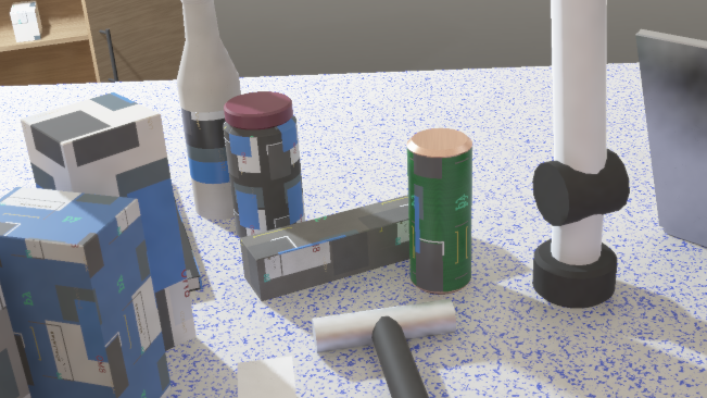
Euclidean distance pixel (312, 204) to the hammer located at (401, 373) ... 32.8 cm.
nearer the camera, the hammer located at (401, 373) or the bottle located at (205, 100) ... The hammer.
est. distance the bottle located at (205, 100) to the box located at (326, 248) ... 19.3 cm.
the box located at (326, 248) depth (from camera) ... 77.7 cm.
